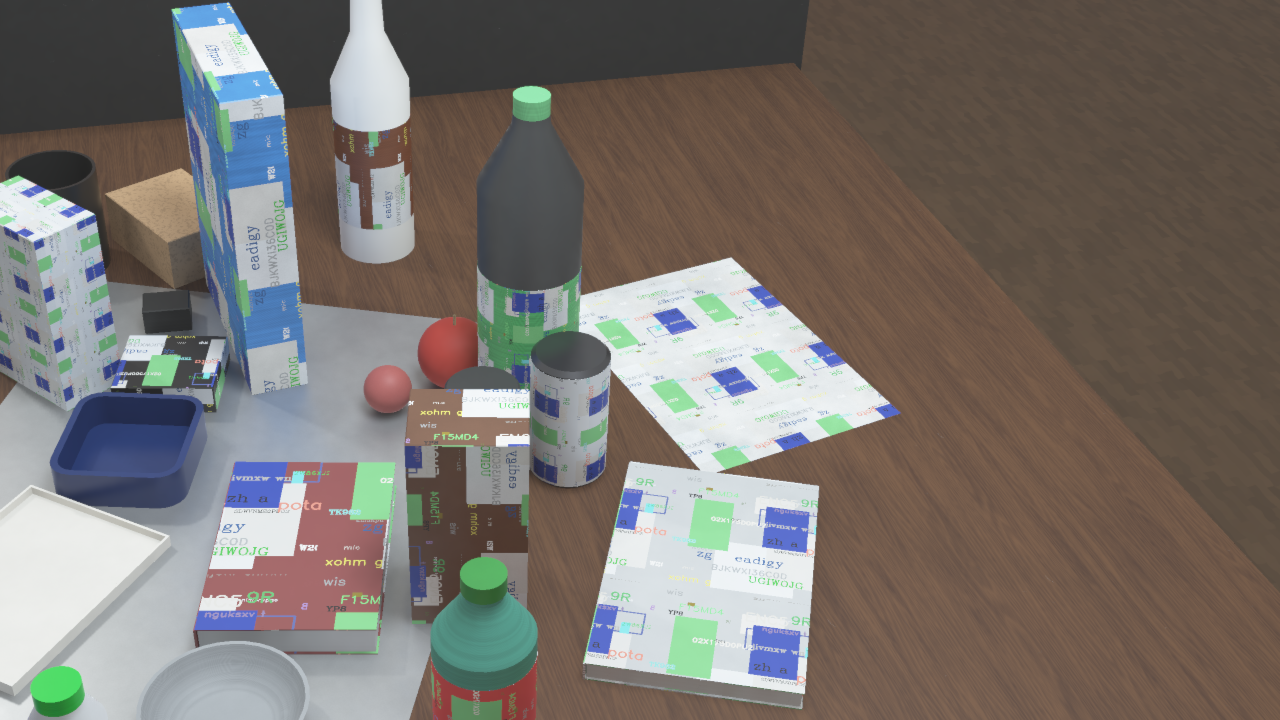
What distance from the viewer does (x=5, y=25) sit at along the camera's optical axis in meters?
1.706

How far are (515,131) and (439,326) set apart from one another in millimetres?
239

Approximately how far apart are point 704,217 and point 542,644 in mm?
666

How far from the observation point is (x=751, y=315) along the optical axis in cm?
155.3

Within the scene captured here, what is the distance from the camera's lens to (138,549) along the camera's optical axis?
4.028ft

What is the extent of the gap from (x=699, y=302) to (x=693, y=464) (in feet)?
0.846

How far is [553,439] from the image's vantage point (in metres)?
1.289

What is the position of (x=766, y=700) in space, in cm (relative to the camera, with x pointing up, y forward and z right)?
(-24.8, 113.5, 9.2)

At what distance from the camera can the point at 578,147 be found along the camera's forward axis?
182.4 centimetres

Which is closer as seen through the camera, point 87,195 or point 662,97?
point 87,195

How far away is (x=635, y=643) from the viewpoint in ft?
3.789

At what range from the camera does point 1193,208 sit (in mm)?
3064

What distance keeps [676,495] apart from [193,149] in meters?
0.553

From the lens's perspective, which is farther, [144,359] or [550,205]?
[144,359]

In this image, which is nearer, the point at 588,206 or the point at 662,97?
the point at 588,206

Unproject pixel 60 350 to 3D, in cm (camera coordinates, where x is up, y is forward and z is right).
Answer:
(0.8, 133.5, -49.6)

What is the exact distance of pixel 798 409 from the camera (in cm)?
143.0

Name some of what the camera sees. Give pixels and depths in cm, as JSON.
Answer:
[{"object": "bottle", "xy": [527, 239], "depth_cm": 125.4}, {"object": "can", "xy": [569, 408], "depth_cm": 126.7}]
